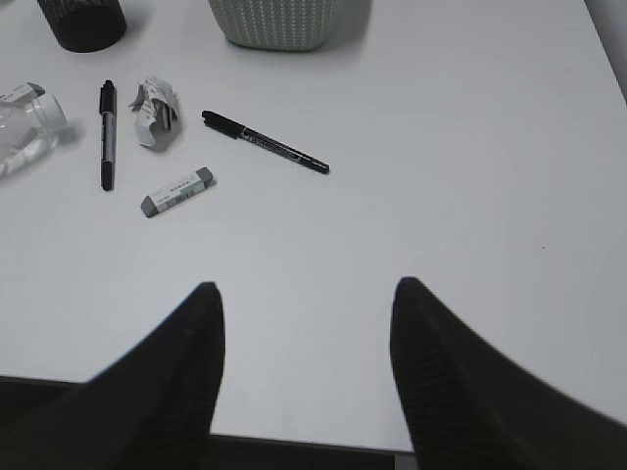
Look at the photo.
Question: Is the paper near 155,103 more than 0.9 meters distant from the gripper fingertips along a straight line? (yes/no)
Answer: no

Question: Should the robot move its gripper left or right to line up with the black pen near 233,129?
Answer: left

Question: Looking at this image, if the gripper moves 0.14 meters forward, will the fingertips stop short of the black pen near 233,129? (yes/no)
Answer: yes

